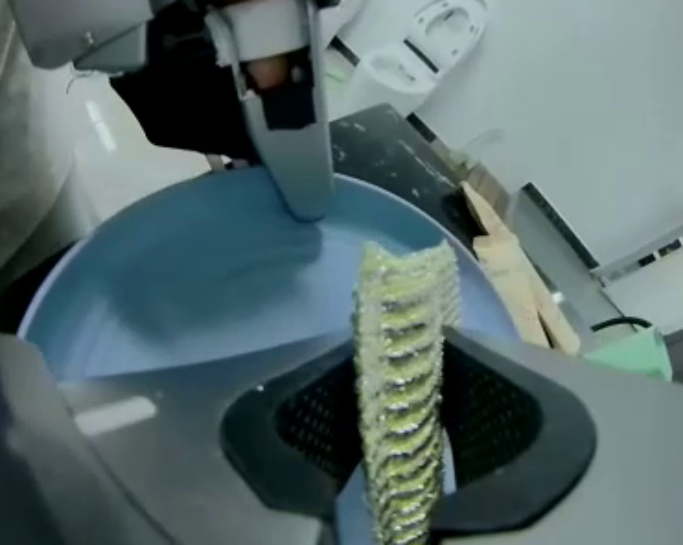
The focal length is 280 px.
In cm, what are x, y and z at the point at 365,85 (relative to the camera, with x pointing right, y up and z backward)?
(8.0, 92.1, -118.5)

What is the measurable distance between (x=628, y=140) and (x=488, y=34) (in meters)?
1.107

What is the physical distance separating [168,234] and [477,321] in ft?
0.598

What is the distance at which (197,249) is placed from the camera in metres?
0.139

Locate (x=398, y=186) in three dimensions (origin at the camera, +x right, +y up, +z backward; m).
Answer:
(0.047, 0.072, -0.226)

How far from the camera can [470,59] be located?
1192mm

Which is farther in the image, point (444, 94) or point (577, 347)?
point (444, 94)

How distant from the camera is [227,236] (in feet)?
0.475

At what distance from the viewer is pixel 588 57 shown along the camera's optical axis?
810 millimetres

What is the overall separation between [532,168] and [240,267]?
74.72 inches

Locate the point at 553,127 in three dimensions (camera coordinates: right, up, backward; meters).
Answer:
(1.251, 0.815, -1.183)

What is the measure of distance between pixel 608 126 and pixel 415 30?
52.74 inches

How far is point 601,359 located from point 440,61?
5.359 ft

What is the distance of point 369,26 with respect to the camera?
1356mm

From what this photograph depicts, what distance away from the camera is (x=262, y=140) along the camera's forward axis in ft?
0.332

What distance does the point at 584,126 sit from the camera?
1065 millimetres

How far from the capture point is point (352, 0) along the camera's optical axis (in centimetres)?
123.6

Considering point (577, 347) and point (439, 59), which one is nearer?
point (577, 347)

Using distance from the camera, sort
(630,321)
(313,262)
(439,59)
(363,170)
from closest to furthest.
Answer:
(313,262)
(363,170)
(630,321)
(439,59)

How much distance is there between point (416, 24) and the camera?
3.743ft

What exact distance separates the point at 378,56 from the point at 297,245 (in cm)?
152.7

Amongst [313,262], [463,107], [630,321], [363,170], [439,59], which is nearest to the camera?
[313,262]
